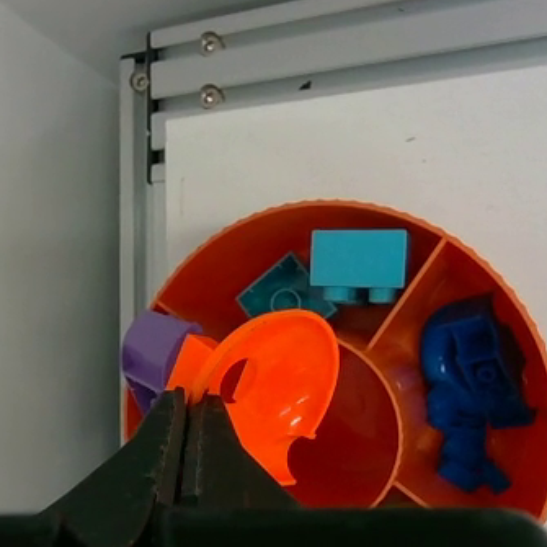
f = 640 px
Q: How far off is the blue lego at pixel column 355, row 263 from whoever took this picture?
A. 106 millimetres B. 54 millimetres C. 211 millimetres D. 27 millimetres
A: C
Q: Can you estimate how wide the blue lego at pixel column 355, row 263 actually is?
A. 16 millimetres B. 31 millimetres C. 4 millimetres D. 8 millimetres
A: B
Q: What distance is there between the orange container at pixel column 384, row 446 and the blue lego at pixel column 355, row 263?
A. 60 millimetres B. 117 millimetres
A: A
